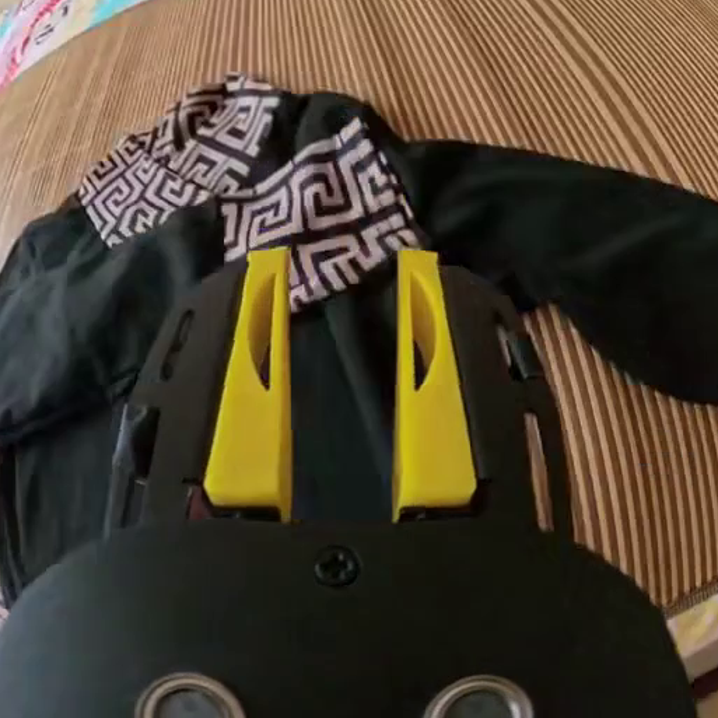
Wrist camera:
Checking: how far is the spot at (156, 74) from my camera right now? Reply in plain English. I'd say 33.9 cm.
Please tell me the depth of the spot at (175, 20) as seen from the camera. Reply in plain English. About 35.9 cm.
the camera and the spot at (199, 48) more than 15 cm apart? Yes.
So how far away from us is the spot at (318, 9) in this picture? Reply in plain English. Depth: 30.0 cm.
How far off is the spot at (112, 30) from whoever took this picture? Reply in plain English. The depth is 39.6 cm.
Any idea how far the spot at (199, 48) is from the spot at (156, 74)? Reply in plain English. About 6.3 cm.
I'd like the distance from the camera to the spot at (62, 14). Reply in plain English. Around 47.8 cm.
